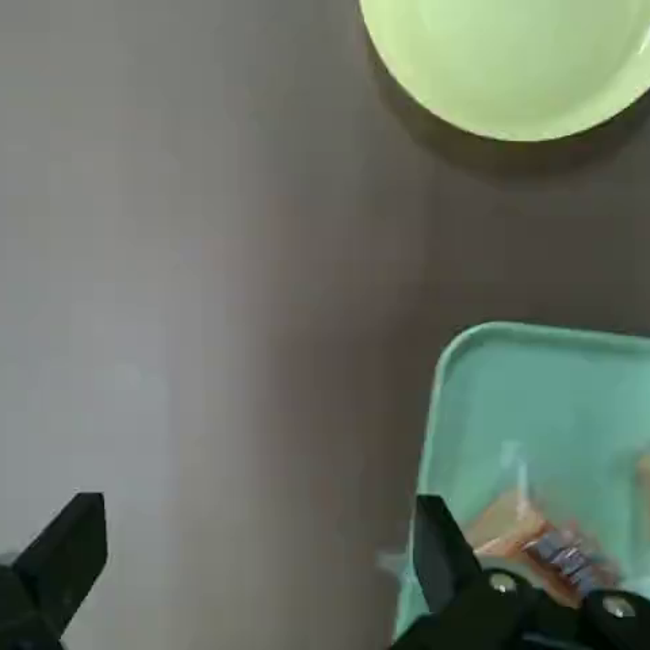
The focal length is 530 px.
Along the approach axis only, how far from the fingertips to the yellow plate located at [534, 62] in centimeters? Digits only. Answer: 16.7
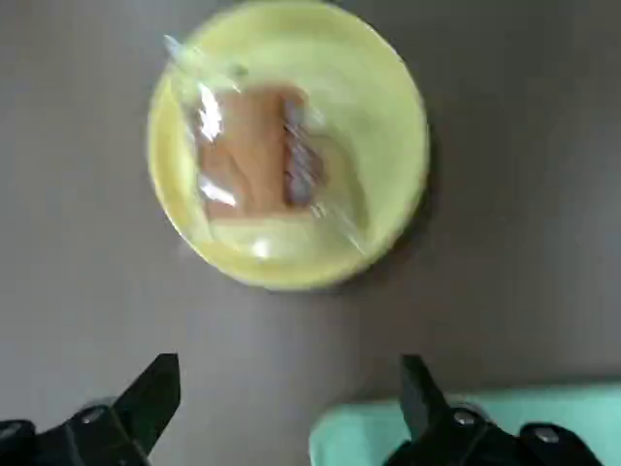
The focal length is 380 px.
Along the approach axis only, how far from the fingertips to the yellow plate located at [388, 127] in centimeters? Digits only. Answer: 11.3
